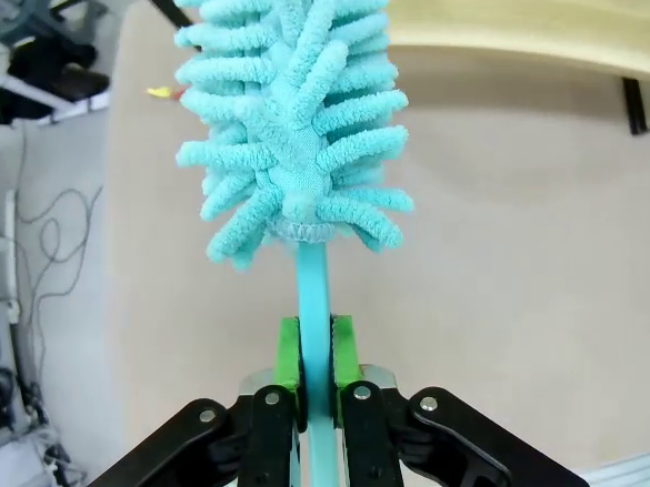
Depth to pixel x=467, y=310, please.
Roughly 0.374 meters
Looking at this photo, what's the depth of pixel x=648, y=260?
Roughly 0.347 meters
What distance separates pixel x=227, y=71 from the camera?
Roughly 0.104 meters
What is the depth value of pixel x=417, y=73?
Roughly 0.381 meters
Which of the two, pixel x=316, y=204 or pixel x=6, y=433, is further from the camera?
Pixel x=6, y=433
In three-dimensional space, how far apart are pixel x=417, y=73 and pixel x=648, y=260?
Roughly 0.329 meters
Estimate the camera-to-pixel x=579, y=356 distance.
Roughly 0.359 meters
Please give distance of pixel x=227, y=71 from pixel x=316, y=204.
Roughly 0.046 meters
